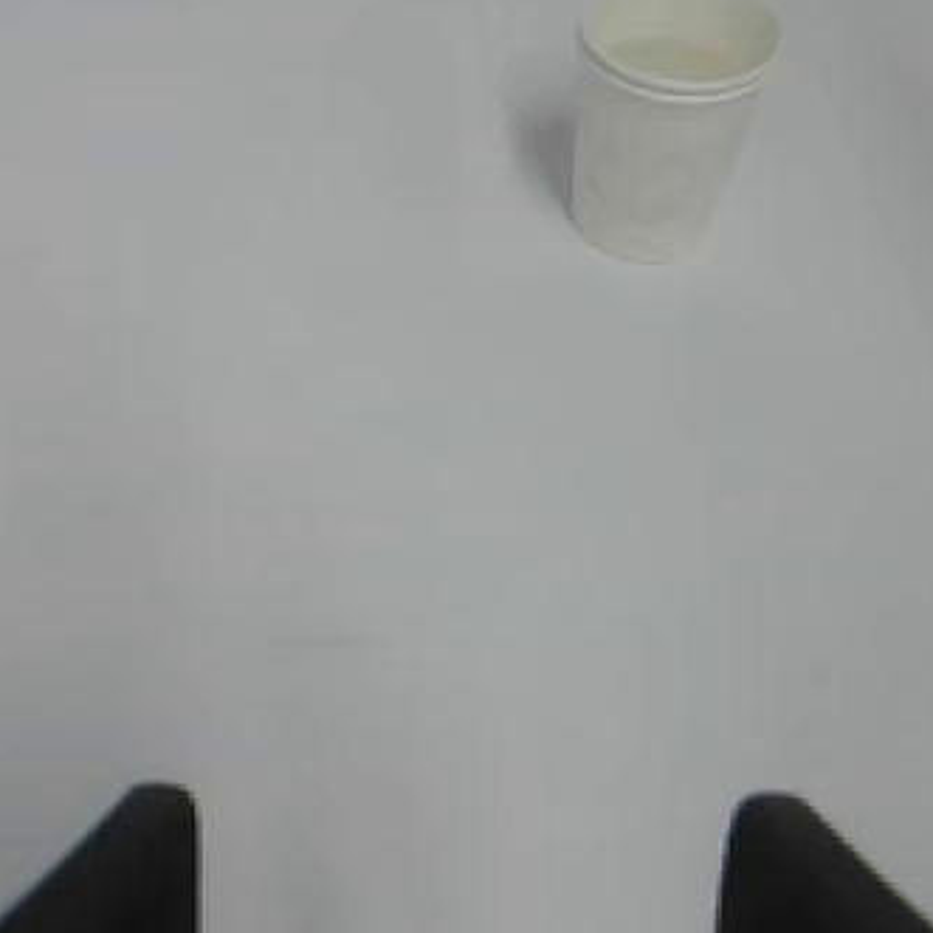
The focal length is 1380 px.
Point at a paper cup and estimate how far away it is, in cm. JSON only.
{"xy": [677, 40], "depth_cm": 50.4}
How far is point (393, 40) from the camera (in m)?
0.604
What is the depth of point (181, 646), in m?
0.402
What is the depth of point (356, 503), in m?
0.439
